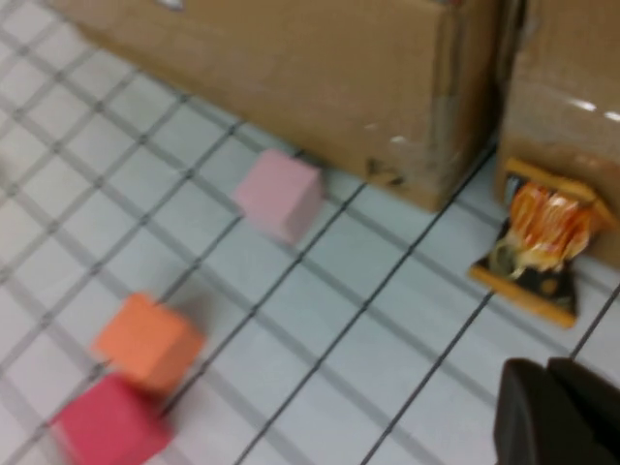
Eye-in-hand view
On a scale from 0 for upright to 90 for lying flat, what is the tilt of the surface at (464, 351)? roughly 90 degrees
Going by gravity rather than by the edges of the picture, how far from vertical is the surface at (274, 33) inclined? roughly 1 degree
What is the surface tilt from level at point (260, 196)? roughly 2 degrees
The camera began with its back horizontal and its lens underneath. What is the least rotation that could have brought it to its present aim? roughly 29 degrees
